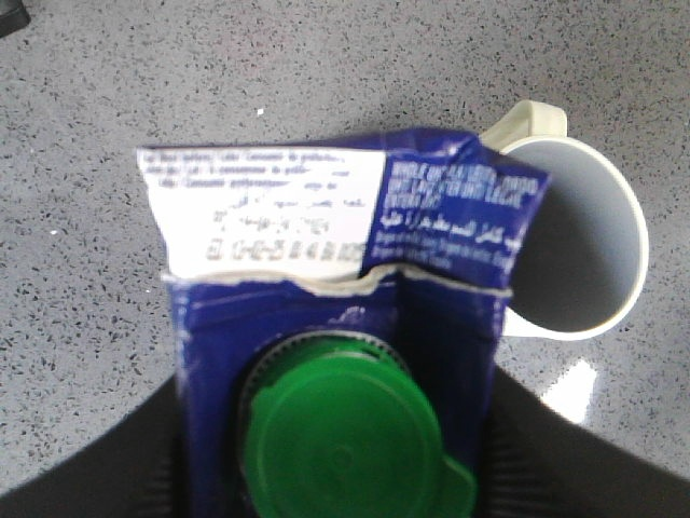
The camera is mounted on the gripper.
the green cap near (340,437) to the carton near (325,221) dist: 3.2 cm
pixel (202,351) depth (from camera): 7.9 cm
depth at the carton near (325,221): 8.1 cm
